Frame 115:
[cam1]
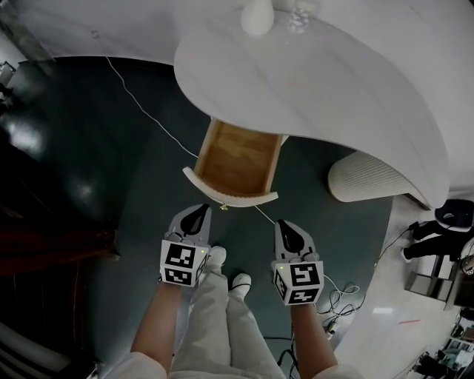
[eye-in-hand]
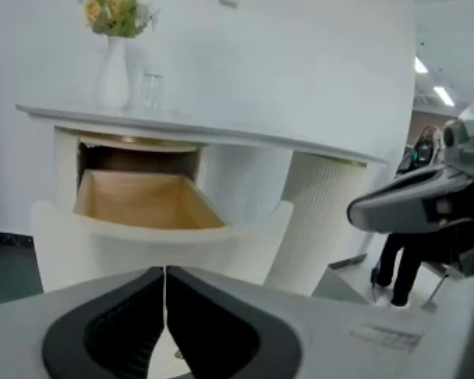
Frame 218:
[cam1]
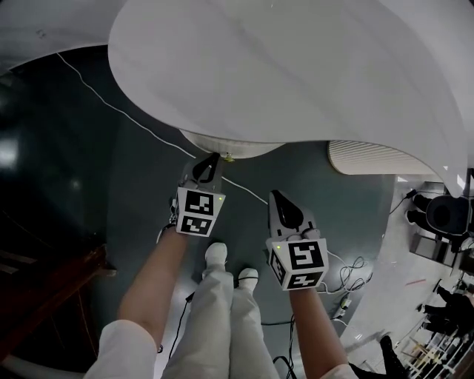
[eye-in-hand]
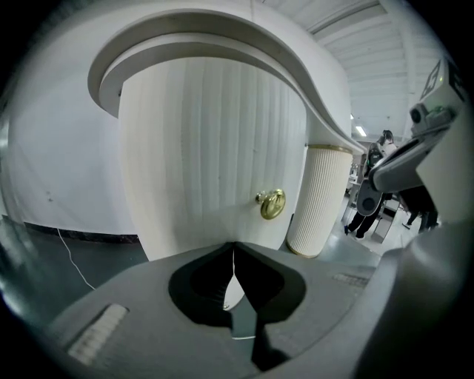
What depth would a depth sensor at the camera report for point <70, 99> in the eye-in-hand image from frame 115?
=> 59.9 cm
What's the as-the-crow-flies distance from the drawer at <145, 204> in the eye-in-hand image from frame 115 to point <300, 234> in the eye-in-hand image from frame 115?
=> 61.0 cm
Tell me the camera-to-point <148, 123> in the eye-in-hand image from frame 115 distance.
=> 24.2 cm
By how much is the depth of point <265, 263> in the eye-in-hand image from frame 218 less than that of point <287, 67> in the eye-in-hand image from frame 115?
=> 92.9 cm
